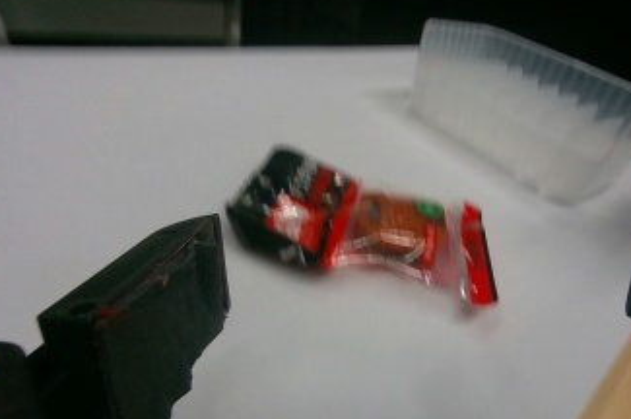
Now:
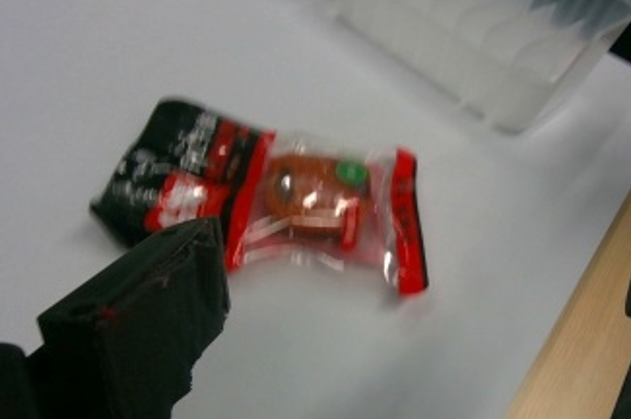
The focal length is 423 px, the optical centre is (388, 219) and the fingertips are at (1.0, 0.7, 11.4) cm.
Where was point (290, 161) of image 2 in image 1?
[378, 196]
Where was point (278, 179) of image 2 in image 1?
[369, 207]
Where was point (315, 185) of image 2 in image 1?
[399, 213]
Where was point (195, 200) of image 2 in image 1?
[301, 218]
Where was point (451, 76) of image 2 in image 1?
[507, 155]
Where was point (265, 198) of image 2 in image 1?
[357, 220]
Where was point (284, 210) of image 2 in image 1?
[374, 229]
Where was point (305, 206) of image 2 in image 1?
[392, 228]
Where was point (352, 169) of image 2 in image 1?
[429, 207]
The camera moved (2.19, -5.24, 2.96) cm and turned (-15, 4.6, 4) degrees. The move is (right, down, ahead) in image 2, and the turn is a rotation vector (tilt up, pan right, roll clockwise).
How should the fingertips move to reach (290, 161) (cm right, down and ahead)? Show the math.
Same point in image 1: (378, 196)
Lens distortion: small
Corrected for the turn = (378, 196) rotated by (15, -4.6, -4) degrees = (337, 82)
Parallax in y = 82 - 161 = -79 px
Pixels from centre = 82 - 219 = -137 px
Depth = (focal length · move down - pixels from centre · move ahead) / parallax = (423 · (-5.24) - (-137) · 2.96) / (-79) = (-2216.52 - (-405.52)) / (-79) = -1811 / (-79) = 22.9 cm
Right of the camera = (x - centre x) · depth / focal length = (290 - 388) · 22.9 / 423 = -5.3 cm
Down from the camera = (y - centre y) · depth / focal length = (161 - 219) · 22.9 / 423 = -3.1 cm
Offset = (right, down, depth) - fingertips = (-5.3, -3.1, 22.9) - (1.0, 0.7, 11.4) = (-6.3, -3.8, 11.5) cm
Between the fingers? no
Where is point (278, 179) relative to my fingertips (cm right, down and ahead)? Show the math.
Same point in image 1: (369, 207)
Lens distortion: small
Corrected for the turn = (369, 207) rotated by (15, -4.6, -4) degrees = (328, 95)
Parallax in y = 95 - 179 = -84 px
Pixels from centre = 95 - 219 = -124 px
Depth = (focal length · move down - pixels from centre · move ahead) / parallax = (423 · (-5.24) - (-124) · 2.96) / (-84) = (-2216.52 - (-367.04)) / (-84) = -1849.48 / (-84) = 22.0 cm
Right of the camera = (x - centre x) · depth / focal length = (278 - 388) · 22.0 / 423 = -5.7 cm
Down from the camera = (y - centre y) · depth / focal length = (179 - 219) · 22.0 / 423 = -2.1 cm
Offset = (right, down, depth) - fingertips = (-5.7, -2.1, 22.0) - (1.0, 0.7, 11.4) = (-6.7, -2.8, 10.6) cm
Between the fingers? no
